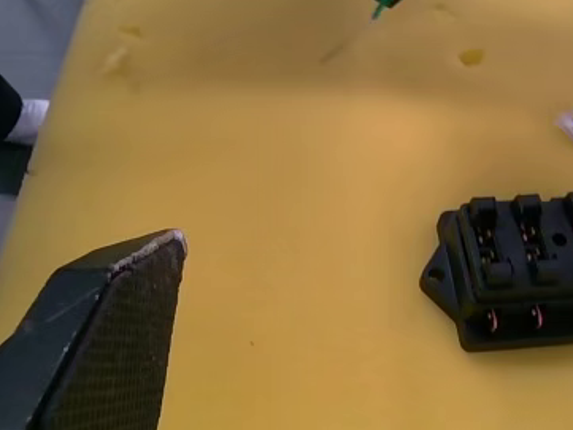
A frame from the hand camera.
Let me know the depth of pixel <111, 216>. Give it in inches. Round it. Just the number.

9

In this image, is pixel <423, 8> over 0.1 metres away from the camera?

Yes.

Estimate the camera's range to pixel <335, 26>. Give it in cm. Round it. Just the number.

29

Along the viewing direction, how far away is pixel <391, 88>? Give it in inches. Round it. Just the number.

11

